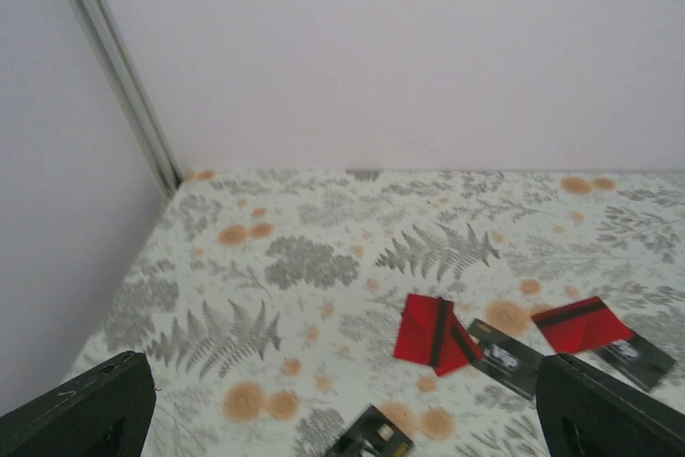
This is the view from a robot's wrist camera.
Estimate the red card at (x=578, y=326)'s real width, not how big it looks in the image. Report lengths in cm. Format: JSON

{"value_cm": 5.2}

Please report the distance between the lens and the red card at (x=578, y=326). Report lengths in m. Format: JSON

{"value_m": 0.433}

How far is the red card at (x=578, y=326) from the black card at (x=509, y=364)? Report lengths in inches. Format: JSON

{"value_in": 3.6}

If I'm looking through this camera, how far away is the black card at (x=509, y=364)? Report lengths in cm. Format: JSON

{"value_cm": 41.0}

